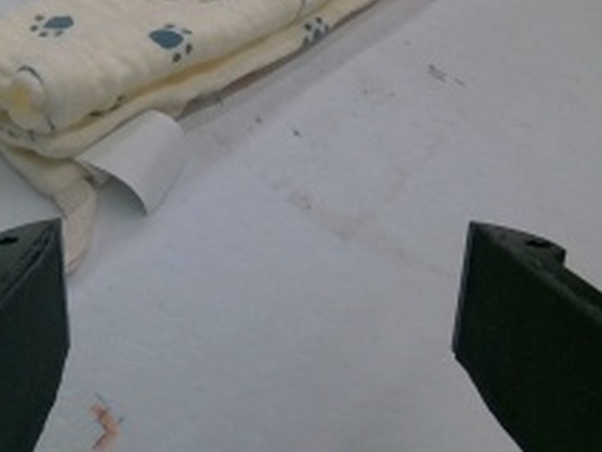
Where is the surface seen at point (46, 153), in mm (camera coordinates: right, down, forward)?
(-73, -21, 167)

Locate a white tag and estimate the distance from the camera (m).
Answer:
(139,162), 0.182 m

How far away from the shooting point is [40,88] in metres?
0.15

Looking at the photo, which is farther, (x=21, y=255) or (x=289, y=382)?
(x=289, y=382)

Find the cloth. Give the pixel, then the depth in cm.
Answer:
(170,26), 19.5 cm

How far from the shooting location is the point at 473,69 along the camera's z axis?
0.27 metres

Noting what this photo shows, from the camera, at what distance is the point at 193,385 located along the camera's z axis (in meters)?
0.15

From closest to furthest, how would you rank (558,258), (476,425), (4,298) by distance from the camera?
(4,298), (558,258), (476,425)

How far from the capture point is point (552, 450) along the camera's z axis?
3.35 inches

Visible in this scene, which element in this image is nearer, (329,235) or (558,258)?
(558,258)

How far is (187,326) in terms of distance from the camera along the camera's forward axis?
162 millimetres

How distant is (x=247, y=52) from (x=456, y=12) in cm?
12.5

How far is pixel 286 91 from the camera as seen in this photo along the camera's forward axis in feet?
0.77

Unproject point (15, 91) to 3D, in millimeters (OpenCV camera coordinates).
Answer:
(-77, -37, 157)

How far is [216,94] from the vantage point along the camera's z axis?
224mm

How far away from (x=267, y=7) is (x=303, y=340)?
0.12 m

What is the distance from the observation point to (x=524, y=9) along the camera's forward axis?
1.017ft

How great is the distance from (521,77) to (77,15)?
7.12 inches
